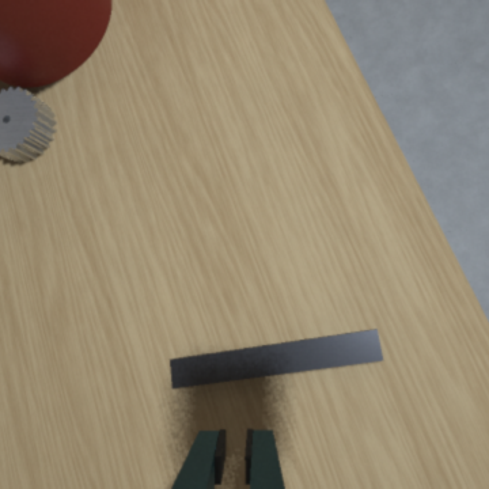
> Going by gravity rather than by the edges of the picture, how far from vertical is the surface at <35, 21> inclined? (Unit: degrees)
5
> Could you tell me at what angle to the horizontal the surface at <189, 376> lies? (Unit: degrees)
0
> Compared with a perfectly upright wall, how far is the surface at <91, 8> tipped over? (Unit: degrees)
7
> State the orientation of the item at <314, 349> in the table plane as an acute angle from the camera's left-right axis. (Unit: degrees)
8
